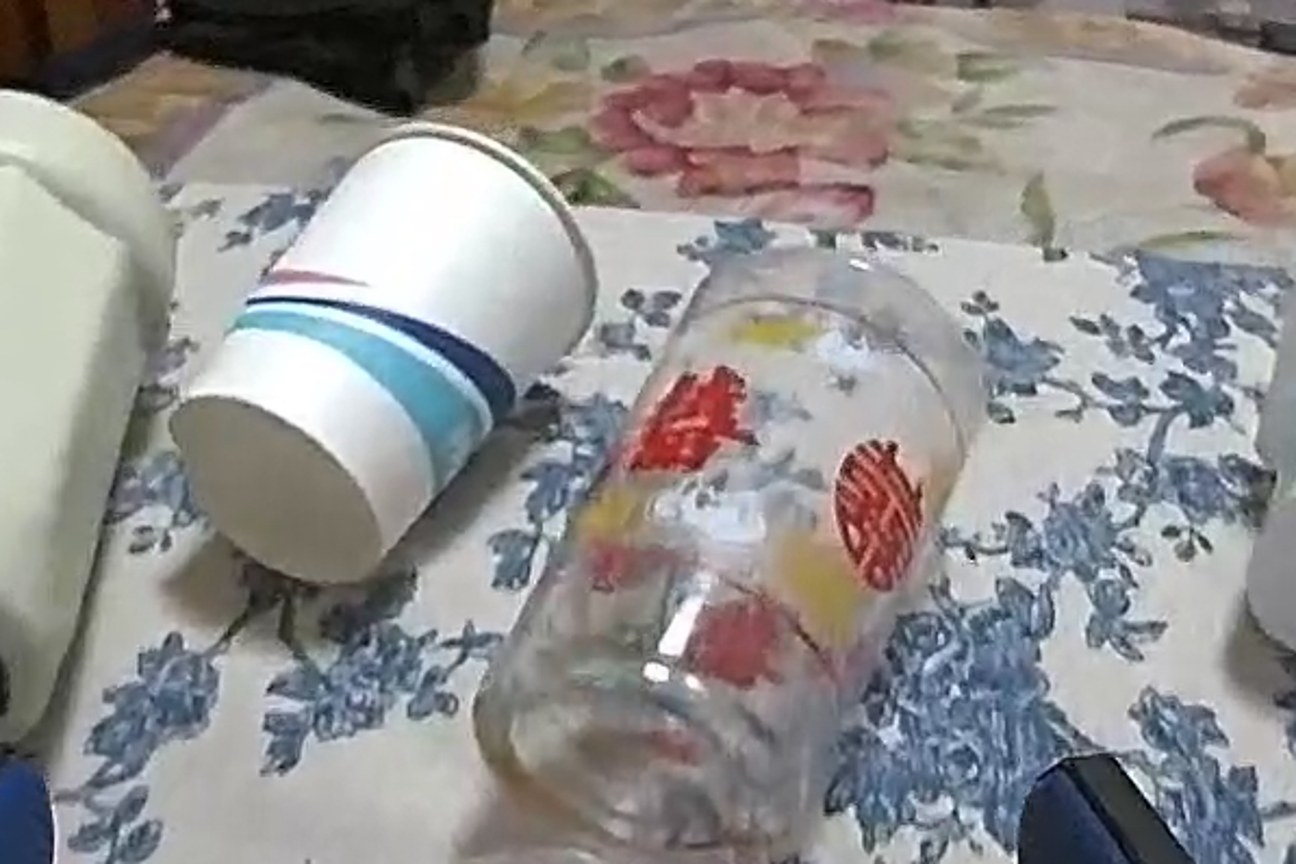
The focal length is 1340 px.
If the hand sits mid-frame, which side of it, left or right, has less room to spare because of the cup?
left
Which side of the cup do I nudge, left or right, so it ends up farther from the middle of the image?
right
